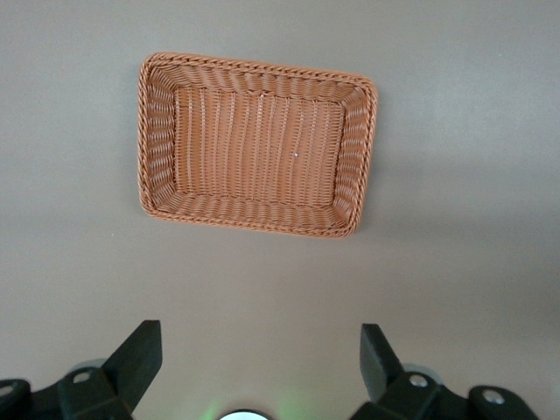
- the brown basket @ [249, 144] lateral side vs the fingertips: left
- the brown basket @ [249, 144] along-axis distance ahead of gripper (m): 0.41
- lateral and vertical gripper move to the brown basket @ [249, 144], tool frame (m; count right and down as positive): (-0.04, -0.14)
